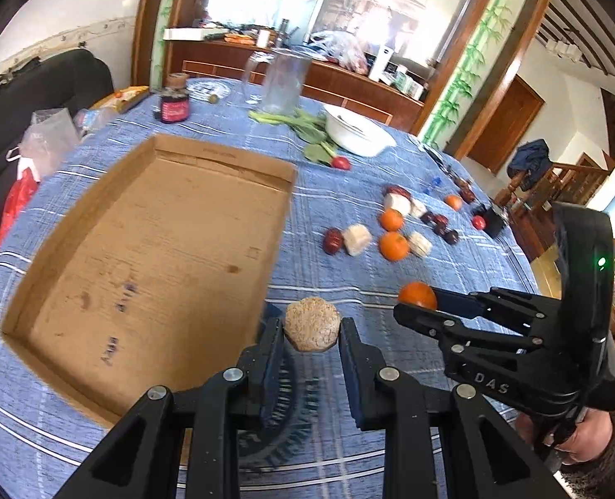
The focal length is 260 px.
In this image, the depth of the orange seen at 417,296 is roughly 7.0 in.
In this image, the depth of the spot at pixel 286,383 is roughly 6.9 in.
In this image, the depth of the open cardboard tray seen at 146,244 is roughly 8.3 in.
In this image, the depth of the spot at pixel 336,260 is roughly 10.7 in.
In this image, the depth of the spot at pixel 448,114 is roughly 38.1 in.
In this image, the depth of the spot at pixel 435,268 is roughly 12.5 in.
